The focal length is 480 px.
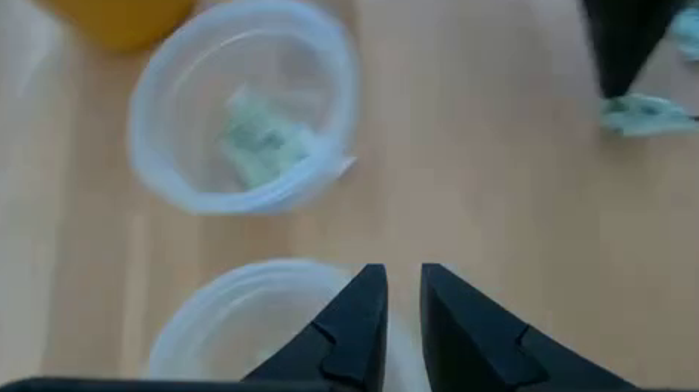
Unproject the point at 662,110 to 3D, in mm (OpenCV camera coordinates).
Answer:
(142, -39, 217)

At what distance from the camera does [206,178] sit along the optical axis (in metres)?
0.251

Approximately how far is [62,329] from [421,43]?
23.9 centimetres

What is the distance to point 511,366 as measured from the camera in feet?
0.202

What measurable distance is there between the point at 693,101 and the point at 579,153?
2.17 inches

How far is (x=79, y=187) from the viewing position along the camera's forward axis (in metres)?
0.272

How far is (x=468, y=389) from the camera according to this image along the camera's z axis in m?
0.071

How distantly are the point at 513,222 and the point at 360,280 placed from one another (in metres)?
0.139

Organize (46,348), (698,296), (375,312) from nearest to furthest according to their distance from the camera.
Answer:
(375,312), (698,296), (46,348)

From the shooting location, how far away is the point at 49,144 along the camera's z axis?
0.287 meters

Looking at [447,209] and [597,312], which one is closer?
[597,312]

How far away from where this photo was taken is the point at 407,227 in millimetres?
224

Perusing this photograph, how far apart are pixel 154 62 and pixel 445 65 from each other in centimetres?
14.3

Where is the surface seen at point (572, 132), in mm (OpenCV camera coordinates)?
(103, -29, 223)

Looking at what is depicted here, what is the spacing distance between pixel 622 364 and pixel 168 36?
29.8 centimetres

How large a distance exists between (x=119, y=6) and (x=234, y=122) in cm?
10.2

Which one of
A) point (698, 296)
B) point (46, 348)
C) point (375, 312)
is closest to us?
point (375, 312)

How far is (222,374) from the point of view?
0.673 ft

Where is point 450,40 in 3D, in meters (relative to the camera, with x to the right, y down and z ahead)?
(0.053, -0.081, 0.252)

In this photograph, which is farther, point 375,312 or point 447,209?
point 447,209

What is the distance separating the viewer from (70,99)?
29.6 centimetres

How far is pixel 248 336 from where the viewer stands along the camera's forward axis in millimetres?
205
